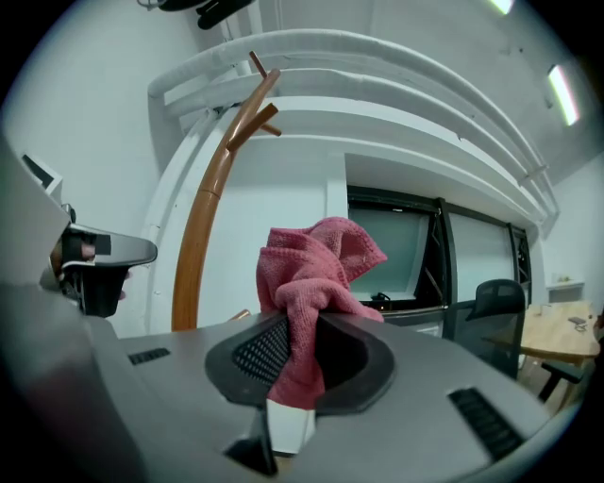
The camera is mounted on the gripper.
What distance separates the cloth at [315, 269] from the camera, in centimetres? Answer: about 10.1 centimetres
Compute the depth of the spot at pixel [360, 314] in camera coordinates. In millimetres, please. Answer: about 91 millimetres
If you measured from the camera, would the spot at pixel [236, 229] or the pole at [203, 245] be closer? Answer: the pole at [203, 245]
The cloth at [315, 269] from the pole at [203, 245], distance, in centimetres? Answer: about 13.2 centimetres
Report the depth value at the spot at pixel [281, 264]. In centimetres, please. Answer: about 10.8 centimetres
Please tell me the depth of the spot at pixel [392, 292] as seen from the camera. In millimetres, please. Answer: about 1007 millimetres
